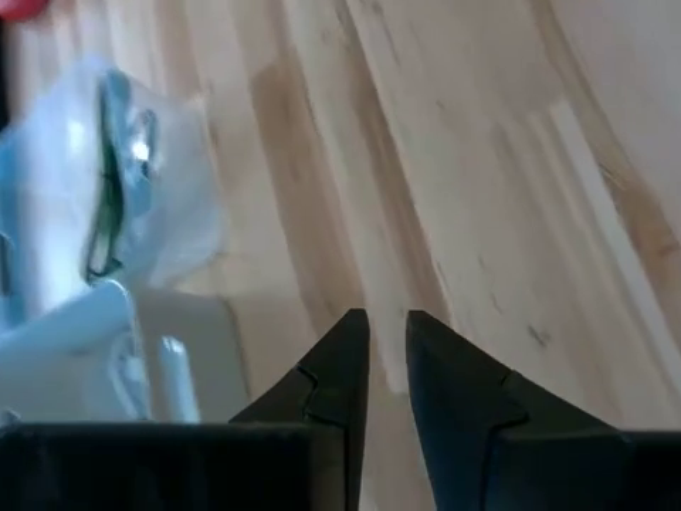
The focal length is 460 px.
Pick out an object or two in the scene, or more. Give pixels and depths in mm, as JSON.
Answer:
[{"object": "grey bin", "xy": [119, 371], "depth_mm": 339}]

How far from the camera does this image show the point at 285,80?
0.31m

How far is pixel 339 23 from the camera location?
29.3cm

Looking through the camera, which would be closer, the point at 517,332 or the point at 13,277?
the point at 517,332

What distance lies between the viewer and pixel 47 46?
0.49 meters

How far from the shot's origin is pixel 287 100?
30.9 centimetres

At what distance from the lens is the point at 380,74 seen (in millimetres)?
274

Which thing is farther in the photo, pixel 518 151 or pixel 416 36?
pixel 416 36

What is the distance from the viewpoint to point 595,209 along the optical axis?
0.681 ft

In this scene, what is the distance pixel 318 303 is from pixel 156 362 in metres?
0.10

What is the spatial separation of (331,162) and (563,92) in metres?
0.13

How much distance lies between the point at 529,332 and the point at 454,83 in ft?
0.45

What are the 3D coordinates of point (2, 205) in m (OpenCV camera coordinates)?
(-0.286, -0.043, 0.388)

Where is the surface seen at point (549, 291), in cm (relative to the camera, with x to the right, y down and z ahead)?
(9.8, 1.7, 21.4)

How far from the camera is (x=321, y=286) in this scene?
0.28m

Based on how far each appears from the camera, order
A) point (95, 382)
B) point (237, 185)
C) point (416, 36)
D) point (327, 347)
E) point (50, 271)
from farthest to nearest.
point (50, 271), point (95, 382), point (237, 185), point (416, 36), point (327, 347)

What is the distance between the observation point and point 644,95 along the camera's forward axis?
0.20 metres

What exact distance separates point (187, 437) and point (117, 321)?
1.051 ft
